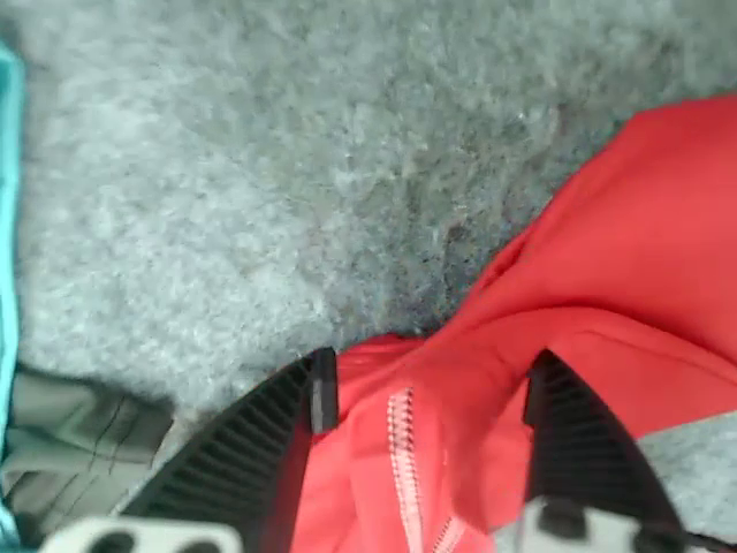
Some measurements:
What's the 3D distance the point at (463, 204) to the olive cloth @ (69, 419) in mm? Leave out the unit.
139
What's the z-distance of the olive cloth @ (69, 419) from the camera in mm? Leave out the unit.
164
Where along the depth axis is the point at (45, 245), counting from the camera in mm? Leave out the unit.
148
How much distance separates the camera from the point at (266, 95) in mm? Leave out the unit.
134
